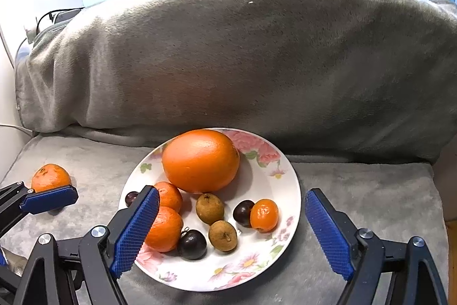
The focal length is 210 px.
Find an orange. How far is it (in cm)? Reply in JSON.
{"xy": [201, 160], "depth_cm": 18.1}
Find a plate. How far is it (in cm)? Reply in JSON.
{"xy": [265, 174], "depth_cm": 21.0}
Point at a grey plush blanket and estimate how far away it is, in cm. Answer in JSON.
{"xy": [363, 71], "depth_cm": 15.0}
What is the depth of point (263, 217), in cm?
15.8
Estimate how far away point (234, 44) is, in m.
0.167
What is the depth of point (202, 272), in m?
0.142
